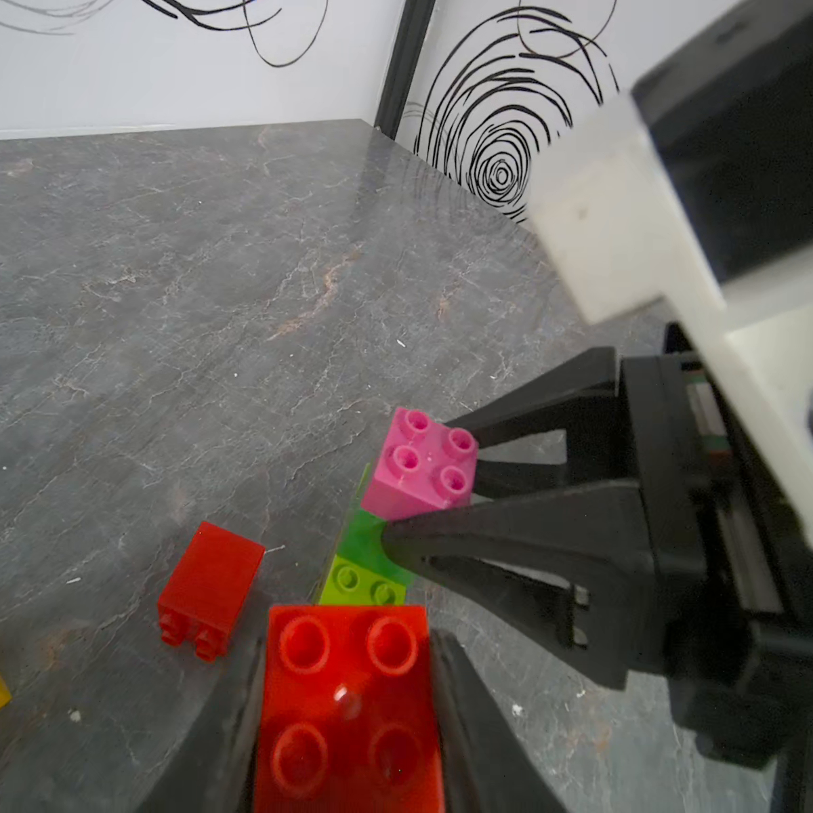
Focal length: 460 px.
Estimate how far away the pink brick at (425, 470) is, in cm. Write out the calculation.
True span ~ 3.2 cm
Edges: (409, 516), (443, 425)
Apparent span = sqrt((443 - 409)**2 + (516 - 425)**2) = 97 px
Distance from the camera = focal length * true span / apparent span = 460 * 3.2 / 97 = 15.2 cm
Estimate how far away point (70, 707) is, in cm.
18.1
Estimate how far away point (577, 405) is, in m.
0.143
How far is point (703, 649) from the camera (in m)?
0.102
